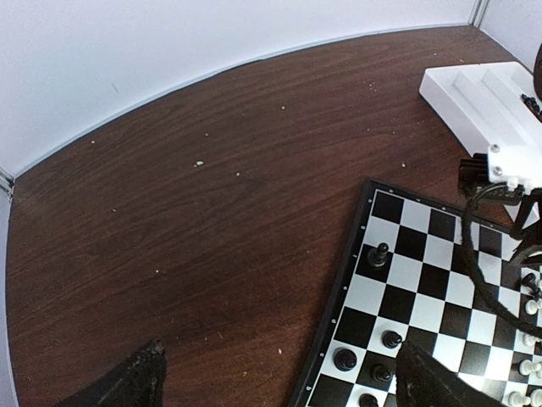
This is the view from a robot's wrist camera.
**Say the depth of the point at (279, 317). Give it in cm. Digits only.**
25.5

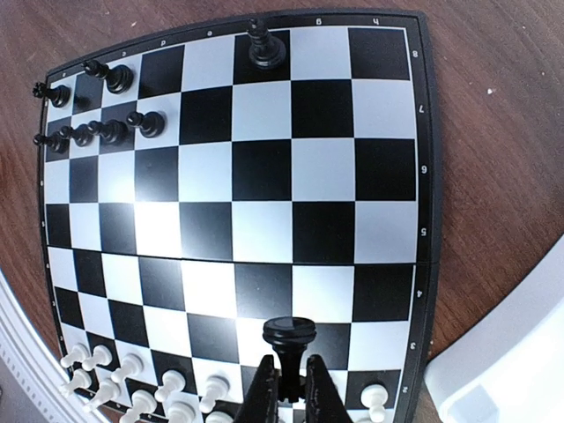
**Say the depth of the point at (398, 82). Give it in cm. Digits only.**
13.9

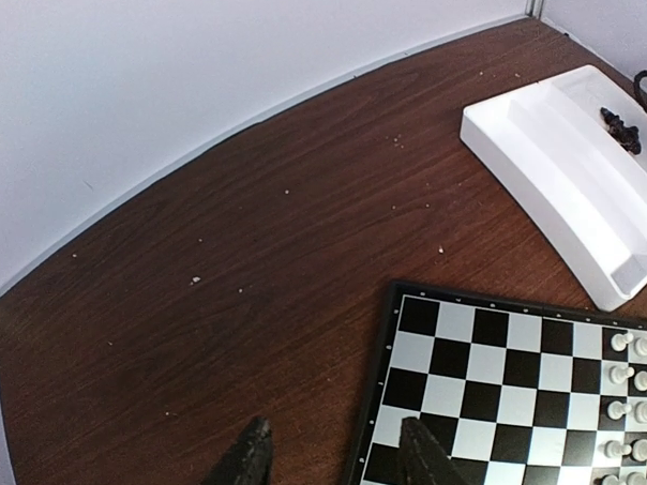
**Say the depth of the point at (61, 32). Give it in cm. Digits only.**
27.2

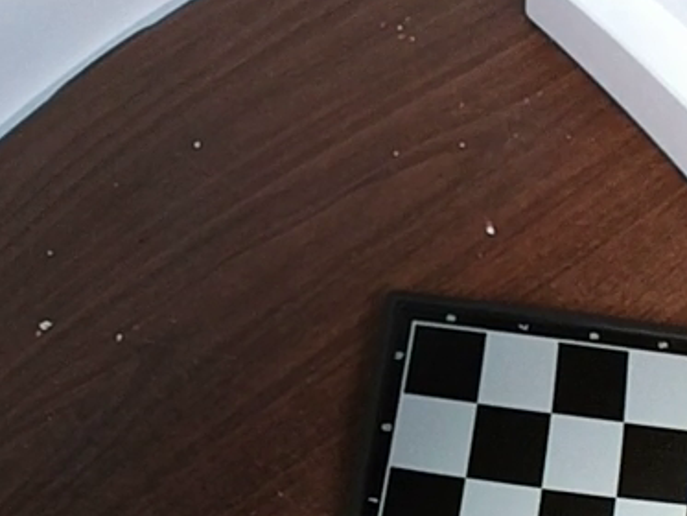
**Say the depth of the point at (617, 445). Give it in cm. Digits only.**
22.8

